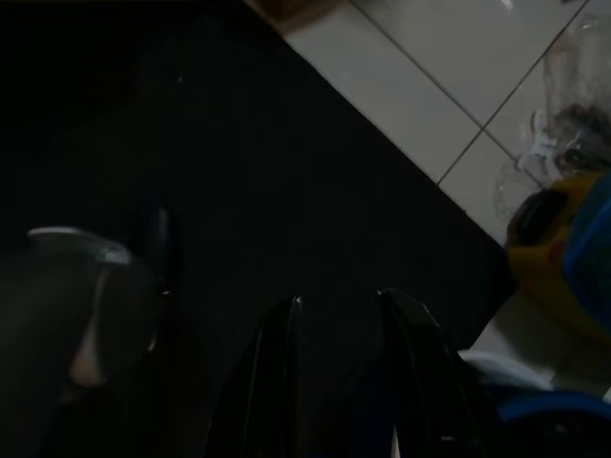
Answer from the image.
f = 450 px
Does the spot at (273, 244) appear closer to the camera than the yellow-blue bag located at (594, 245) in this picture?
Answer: No
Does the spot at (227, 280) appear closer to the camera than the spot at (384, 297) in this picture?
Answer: No
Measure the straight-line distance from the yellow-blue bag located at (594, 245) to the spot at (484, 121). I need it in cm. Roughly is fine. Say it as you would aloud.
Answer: Twenty-eight centimetres
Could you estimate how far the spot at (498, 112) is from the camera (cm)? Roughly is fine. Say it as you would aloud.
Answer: Seventy centimetres
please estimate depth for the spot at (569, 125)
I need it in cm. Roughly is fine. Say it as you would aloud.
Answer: Seventy centimetres
